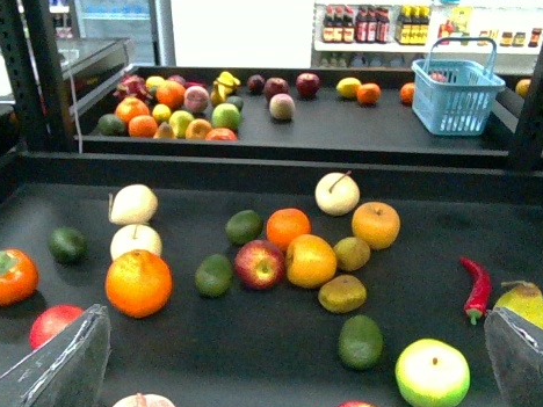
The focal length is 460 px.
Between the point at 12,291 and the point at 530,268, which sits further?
the point at 530,268

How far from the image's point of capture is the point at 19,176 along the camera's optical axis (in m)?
1.053

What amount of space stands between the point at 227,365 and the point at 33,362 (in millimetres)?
569

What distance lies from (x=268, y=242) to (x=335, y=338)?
7.52 inches

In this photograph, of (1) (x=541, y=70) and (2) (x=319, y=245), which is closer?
(2) (x=319, y=245)

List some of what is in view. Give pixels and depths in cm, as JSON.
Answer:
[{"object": "lemon", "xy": [349, 88], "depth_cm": 167.4}, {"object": "red chili", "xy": [476, 285], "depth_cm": 73.8}]

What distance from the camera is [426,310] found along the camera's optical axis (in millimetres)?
713

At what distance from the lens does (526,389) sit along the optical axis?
90 mm

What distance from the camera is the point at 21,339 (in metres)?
0.645

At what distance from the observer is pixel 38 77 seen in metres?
1.025

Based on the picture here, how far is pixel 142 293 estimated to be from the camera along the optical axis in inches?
25.61

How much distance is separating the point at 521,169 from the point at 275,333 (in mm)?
711

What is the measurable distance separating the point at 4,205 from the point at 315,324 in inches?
28.54

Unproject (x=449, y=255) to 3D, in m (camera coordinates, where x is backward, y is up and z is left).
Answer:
(-0.839, -0.095, -0.321)

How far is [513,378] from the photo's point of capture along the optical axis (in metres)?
0.094

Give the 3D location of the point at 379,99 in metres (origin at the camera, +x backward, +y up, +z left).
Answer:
(-1.680, 0.373, -0.388)

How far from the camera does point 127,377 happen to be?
58.9 centimetres

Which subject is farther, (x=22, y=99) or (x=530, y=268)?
(x=22, y=99)
